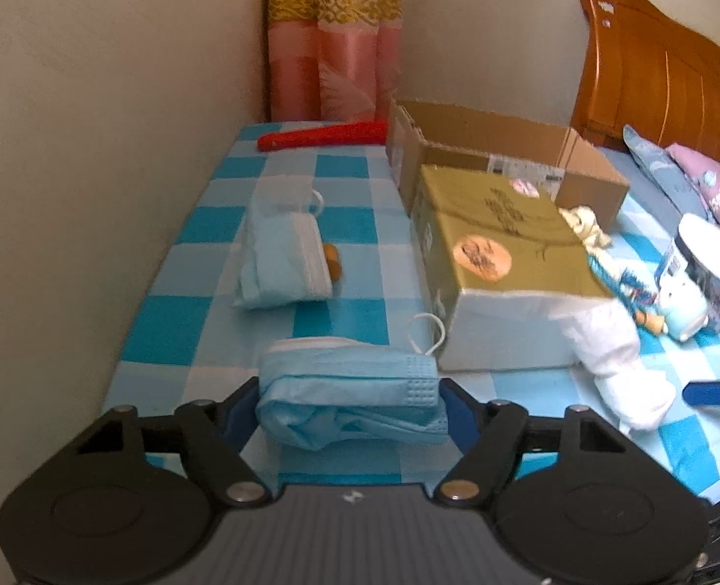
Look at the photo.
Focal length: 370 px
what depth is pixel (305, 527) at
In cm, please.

Somewhere near 5.0 centimetres.

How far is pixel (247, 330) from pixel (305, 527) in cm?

Looks like 16.6 centimetres.

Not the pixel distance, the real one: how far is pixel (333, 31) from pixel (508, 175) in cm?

I'd say 37.1 centimetres.

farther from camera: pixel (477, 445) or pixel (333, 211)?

That would be pixel (333, 211).

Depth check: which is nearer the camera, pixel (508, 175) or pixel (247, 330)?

Pixel (247, 330), I think.

